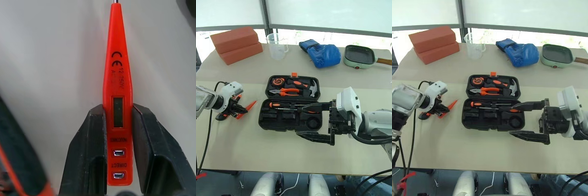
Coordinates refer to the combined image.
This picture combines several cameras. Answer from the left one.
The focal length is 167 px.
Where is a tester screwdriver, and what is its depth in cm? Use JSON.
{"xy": [116, 83], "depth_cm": 8.7}
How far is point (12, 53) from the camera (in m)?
0.097
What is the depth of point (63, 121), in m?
0.102
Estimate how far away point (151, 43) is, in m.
0.099
